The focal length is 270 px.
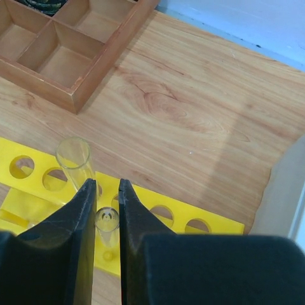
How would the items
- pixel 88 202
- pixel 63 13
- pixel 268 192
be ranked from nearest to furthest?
pixel 88 202
pixel 268 192
pixel 63 13

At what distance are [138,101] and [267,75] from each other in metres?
0.19

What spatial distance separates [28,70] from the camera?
1.032ft

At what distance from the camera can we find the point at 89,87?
350 mm

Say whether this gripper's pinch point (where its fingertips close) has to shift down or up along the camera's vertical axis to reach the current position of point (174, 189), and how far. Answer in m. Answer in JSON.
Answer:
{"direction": "down", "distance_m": 0.026}

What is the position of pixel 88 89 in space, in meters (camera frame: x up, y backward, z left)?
(0.081, -0.347, 0.083)

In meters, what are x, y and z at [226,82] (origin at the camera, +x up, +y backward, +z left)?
(0.099, -0.402, -0.104)

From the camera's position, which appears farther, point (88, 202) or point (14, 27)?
point (14, 27)

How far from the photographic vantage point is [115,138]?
1.140ft

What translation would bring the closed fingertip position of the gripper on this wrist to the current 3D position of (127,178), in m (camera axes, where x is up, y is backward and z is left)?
(-0.012, -0.182, 0.007)

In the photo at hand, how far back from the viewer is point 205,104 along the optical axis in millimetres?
385

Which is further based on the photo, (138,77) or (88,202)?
(138,77)

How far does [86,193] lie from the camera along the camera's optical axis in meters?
0.12

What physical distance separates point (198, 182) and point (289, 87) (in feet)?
0.67

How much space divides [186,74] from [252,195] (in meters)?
0.19

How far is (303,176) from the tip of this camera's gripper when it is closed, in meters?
0.15

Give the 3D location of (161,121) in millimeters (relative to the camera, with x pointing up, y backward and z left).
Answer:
(41, -365, -11)

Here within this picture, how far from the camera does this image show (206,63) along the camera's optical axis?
0.41m

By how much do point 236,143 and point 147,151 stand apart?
11.5 centimetres

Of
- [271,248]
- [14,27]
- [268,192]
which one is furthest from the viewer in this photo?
[14,27]

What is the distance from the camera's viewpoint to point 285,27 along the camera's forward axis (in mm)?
413

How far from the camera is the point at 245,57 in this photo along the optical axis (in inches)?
16.71

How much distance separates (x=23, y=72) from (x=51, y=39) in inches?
3.06

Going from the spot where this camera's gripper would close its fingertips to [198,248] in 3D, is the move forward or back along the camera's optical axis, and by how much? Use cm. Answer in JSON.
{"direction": "back", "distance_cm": 11.4}

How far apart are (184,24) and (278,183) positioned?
0.28m

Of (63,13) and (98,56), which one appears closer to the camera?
(98,56)

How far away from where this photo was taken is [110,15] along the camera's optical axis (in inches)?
16.17
